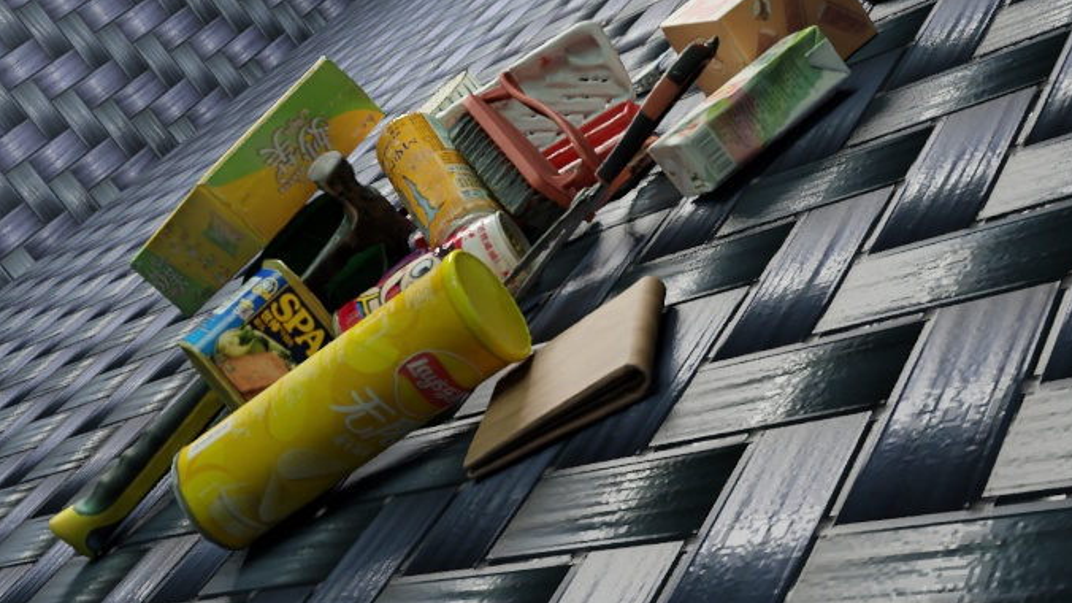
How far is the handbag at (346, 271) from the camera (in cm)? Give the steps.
Opposite edges: (245, 276), (412, 227)
Real span across the view ≈ 13.7 cm
Span in the image = √((412 − 245)² + (276 − 227)²) = 174 px
Focal length ≈ 1460 px
Depth = focal length × real span ÷ span in the image = 1460 × 13.7 ÷ 174 = 115.0 cm
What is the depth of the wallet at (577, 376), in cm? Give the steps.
Opposite edges: (465, 455), (661, 325)
Real span across the view ≈ 12.3 cm
Span in the image = √((661 − 465)² + (455 − 325)²) = 235 px
Depth = focal length × real span ÷ span in the image = 1460 × 12.3 ÷ 235 = 76.4 cm
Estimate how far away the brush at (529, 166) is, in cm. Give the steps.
Opposite edges: (467, 94), (567, 208)
Real span across the view ≈ 10.6 cm
Span in the image = √((567 − 467)² + (208 − 94)²) = 152 px
Depth = focal length × real span ÷ span in the image = 1460 × 10.6 ÷ 152 = 101.8 cm
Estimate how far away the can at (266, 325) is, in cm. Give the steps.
Opposite edges: (202, 377), (310, 290)
Real span across the view ≈ 9.3 cm
Span in the image = √((310 − 202)² + (377 − 290)²) = 139 px
Depth = focal length × real span ÷ span in the image = 1460 × 9.3 ÷ 139 = 97.7 cm
